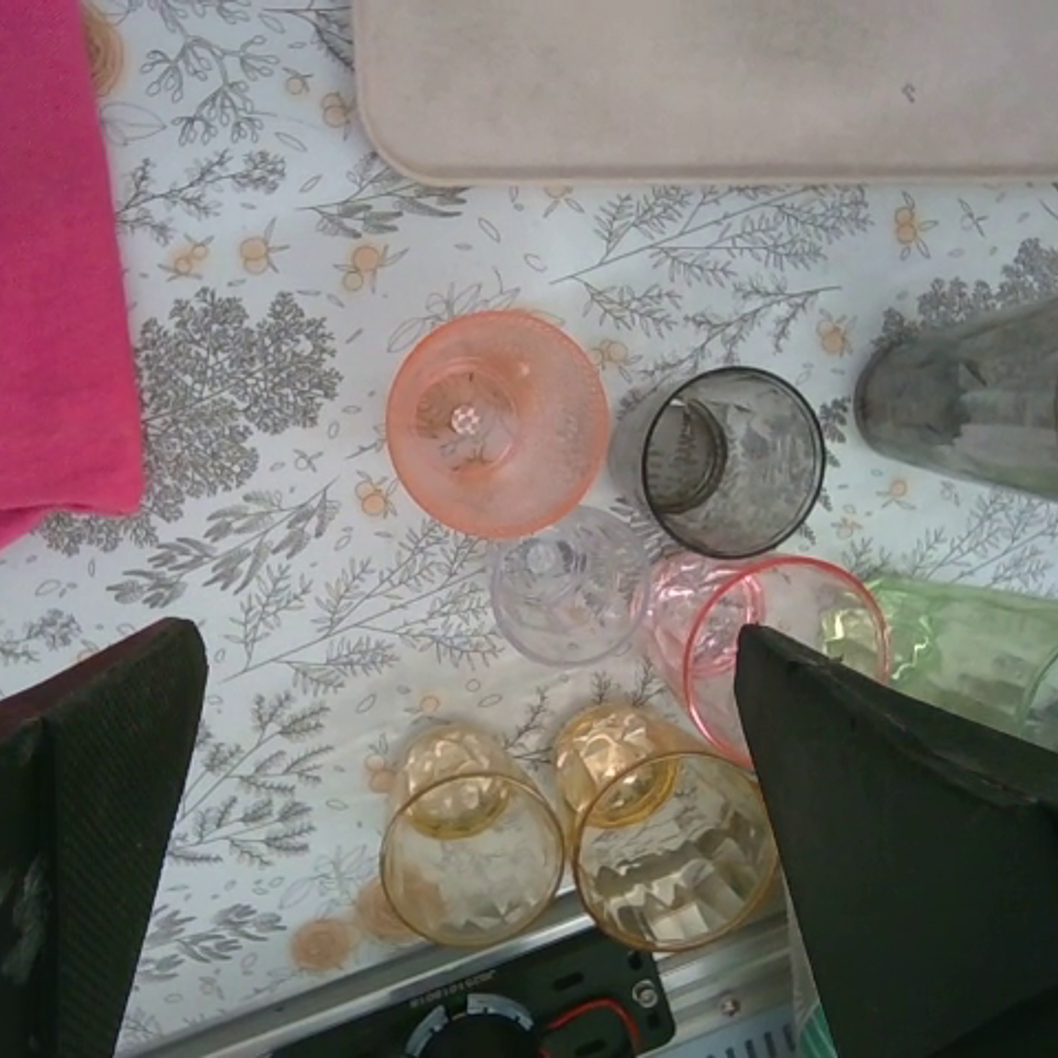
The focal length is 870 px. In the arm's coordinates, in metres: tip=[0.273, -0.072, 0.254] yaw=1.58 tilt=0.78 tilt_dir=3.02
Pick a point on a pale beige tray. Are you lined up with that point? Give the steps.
Pale beige tray: at (479, 89)
Where the gripper would land if it went straight down: (404, 518)
Error right in the image ≈ 0.035 m
Error up in the image ≈ 0.185 m
Image right, in the arm's axes = (cos(yaw), sin(yaw)) = (cos(1.58), sin(1.58)) = (-0.009, 1.000)
Image up, in the arm's axes = (-sin(yaw), cos(yaw)) = (-1.000, -0.009)
Move = error right × image right + error up × image up = 0.035 × (-0.009, 1.000) + 0.185 × (-1.000, -0.009) = (-0.185, 0.033) m
New position = tip + move = (0.273, -0.072) + (-0.185, 0.033) = (0.088, -0.039) m
Length of the move = √((-0.185)² + 0.033²) = 0.188 m
Lined up (within 0.02 m)? 0.188 ≥ 0.02, so no
